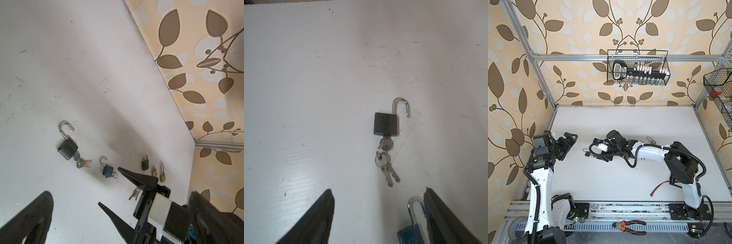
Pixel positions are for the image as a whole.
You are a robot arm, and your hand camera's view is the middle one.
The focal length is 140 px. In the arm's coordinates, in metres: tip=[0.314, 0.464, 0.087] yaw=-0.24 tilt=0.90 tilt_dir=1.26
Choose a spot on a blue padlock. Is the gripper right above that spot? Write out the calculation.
Blue padlock: at (408, 236)
Where the gripper would land: (372, 192)
Gap right in the picture ≈ 0.037 m
Gap up in the picture ≈ -0.038 m
Picture right, in the arm's axes = (cos(yaw), sin(yaw)) = (cos(-0.24), sin(-0.24)) = (0.971, -0.238)
Picture up, in the arm's axes = (-sin(yaw), cos(yaw)) = (0.238, 0.971)
Move = gap right · picture right + gap up · picture up = 0.037 · (0.971, -0.238) + (-0.038) · (0.238, 0.971) = (0.027, -0.046) m
New position = tip + move = (0.314, 0.464) + (0.027, -0.046) = (0.341, 0.418) m
Distance to move = √(0.027² + (-0.046)²) = 0.053 m
Lined up (within 0.02 m)? 0.053 ≥ 0.02, so no
